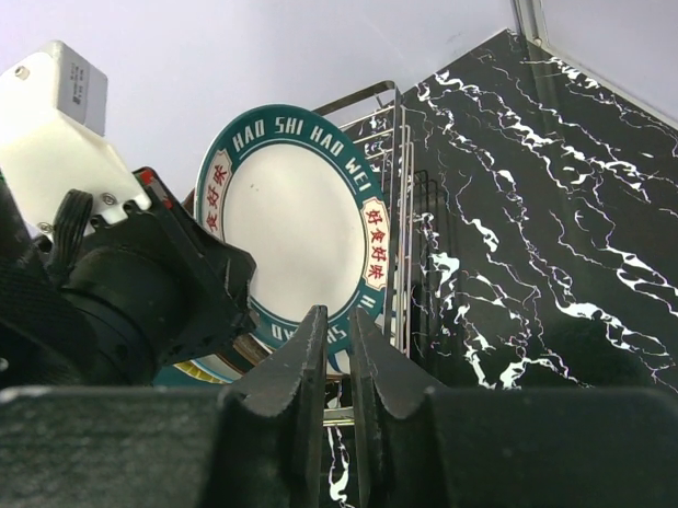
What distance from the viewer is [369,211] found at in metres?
0.406

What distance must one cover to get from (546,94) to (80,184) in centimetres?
54.1

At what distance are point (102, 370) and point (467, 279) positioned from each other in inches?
14.16

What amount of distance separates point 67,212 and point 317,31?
20.75 inches

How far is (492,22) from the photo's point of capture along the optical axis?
2.154 feet

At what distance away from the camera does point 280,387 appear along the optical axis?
81mm

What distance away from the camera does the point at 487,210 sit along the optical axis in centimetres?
47.7

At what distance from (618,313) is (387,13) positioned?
0.502 m

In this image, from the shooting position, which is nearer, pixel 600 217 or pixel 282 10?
pixel 600 217

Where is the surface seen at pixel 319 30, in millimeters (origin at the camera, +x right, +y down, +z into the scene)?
(-28, -317, 609)

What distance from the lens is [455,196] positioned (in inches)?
20.23

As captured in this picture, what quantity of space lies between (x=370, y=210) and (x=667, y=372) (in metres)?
0.265

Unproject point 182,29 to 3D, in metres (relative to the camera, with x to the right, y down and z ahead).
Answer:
(-0.207, -0.298, 0.570)

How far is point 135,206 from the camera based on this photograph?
0.189 metres

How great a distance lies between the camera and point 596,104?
487 millimetres

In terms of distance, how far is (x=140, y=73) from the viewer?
1.950 feet

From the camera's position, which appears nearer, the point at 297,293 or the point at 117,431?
the point at 117,431

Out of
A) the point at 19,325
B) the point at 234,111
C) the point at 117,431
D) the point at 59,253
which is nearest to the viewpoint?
the point at 117,431

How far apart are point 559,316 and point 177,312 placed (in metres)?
0.317

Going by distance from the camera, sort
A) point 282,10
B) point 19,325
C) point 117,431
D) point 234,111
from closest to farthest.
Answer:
1. point 117,431
2. point 19,325
3. point 282,10
4. point 234,111

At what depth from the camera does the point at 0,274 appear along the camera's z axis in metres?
0.111

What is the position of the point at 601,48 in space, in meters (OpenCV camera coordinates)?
(0.314, -0.245, 0.509)
